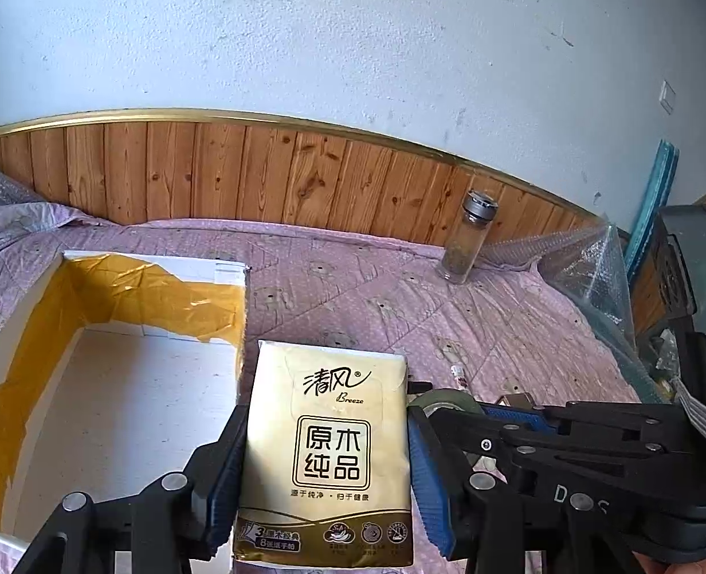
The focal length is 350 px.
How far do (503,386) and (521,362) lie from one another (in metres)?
0.089

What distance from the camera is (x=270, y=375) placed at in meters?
0.109

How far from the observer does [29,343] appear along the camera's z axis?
0.239 metres

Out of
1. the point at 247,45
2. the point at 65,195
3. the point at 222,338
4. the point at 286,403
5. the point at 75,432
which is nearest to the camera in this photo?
the point at 286,403

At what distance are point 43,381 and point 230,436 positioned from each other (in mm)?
346

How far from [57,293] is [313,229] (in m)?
0.494

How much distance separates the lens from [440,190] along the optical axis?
2.327 ft

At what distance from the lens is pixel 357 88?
0.564 m

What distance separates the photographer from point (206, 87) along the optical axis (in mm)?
503

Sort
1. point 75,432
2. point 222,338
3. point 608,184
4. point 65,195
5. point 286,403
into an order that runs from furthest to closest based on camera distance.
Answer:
point 608,184
point 65,195
point 222,338
point 75,432
point 286,403

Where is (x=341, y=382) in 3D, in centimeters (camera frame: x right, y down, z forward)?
(-0.3, 3.1, 11.1)

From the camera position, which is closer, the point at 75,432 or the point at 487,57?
the point at 75,432

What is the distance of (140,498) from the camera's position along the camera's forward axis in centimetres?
5.9

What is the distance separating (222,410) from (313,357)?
0.896ft

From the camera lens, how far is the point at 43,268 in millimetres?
425

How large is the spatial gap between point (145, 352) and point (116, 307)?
0.066 m

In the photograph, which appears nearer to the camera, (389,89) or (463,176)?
(389,89)

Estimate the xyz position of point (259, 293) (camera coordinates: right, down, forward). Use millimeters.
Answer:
(-140, 9, 515)

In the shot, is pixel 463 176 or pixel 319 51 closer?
pixel 319 51

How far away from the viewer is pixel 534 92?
1.993 ft

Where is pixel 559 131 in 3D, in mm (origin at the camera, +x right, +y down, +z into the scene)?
(486, -377, 669)

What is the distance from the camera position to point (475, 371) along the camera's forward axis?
1.618 ft

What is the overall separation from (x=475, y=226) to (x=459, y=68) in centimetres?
31.9
